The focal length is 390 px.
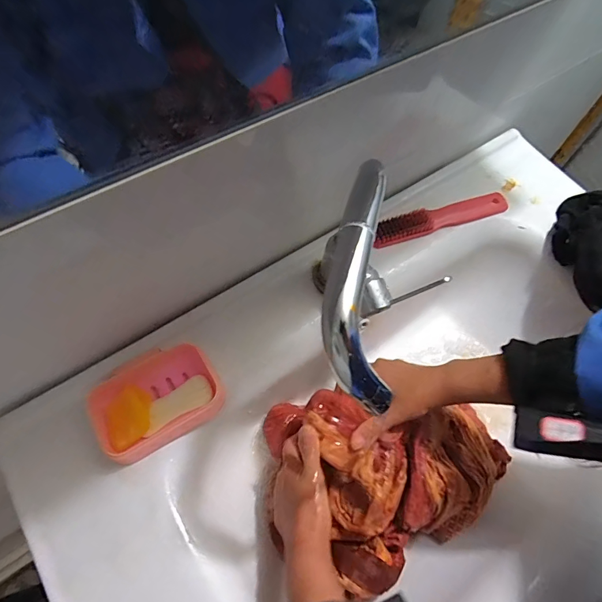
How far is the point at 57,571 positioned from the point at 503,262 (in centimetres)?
61.7

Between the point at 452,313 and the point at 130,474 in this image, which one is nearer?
the point at 130,474

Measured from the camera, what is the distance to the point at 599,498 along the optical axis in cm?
40.8

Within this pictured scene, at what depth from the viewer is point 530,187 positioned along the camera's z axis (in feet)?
1.923

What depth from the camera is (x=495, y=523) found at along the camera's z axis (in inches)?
16.65

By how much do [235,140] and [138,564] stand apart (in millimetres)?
482

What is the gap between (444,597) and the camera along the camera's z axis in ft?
1.296

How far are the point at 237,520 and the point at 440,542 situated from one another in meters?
0.224

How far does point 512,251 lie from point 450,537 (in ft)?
1.235

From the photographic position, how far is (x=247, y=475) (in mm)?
472

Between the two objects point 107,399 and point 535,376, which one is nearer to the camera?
point 535,376

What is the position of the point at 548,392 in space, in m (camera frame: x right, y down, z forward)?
(0.215, 0.080, 0.343)

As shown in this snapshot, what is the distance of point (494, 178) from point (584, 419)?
15.30 inches

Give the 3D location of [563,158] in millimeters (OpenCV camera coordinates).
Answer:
(627, -339, 943)

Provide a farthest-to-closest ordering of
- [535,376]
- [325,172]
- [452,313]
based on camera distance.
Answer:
[452,313], [325,172], [535,376]

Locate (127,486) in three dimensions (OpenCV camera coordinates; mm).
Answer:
(-170, 182, 386)

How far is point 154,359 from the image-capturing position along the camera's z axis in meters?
0.418

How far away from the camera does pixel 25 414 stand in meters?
0.392

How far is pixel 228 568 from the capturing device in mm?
376

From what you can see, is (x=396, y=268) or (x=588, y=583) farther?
(x=396, y=268)

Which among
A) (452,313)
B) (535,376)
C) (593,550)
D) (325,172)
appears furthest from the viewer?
(452,313)

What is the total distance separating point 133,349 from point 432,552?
39.4cm

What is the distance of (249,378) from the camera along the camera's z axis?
0.455 metres
